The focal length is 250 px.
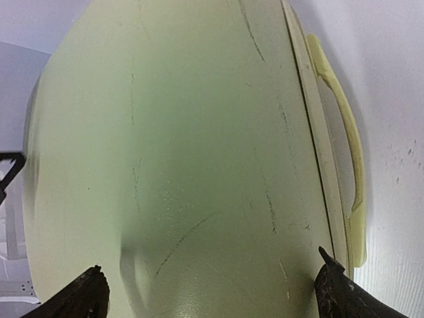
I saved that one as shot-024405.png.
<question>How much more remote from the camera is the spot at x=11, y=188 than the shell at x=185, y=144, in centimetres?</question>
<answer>38.3</answer>
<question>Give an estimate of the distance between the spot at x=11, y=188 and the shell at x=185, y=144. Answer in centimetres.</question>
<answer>62.7</answer>
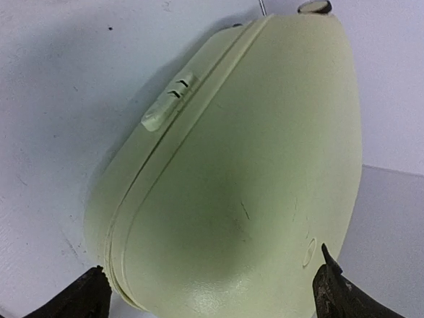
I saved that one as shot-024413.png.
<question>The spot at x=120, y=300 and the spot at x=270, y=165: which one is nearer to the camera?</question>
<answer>spot at x=270, y=165</answer>
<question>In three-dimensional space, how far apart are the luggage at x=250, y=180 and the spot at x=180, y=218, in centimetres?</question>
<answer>5.0</answer>
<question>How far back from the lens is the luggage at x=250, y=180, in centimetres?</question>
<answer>15.2</answer>
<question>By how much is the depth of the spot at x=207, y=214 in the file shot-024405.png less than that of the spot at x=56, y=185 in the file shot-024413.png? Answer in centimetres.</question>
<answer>15.1</answer>
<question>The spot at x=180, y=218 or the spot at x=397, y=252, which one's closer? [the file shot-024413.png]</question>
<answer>spot at x=180, y=218</answer>
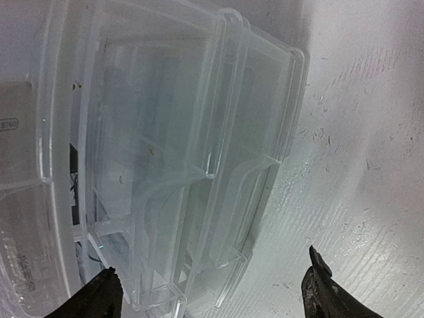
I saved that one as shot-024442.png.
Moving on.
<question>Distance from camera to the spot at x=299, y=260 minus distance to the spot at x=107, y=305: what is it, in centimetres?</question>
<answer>7.8</answer>
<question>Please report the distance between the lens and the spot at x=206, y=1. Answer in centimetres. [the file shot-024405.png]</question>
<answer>9.9</answer>
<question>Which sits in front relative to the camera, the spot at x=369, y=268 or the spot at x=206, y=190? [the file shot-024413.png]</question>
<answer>spot at x=206, y=190</answer>
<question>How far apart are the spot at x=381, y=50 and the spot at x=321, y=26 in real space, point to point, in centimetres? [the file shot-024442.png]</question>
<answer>4.2</answer>
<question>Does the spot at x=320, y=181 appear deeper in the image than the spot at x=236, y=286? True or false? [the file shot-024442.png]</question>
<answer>false</answer>
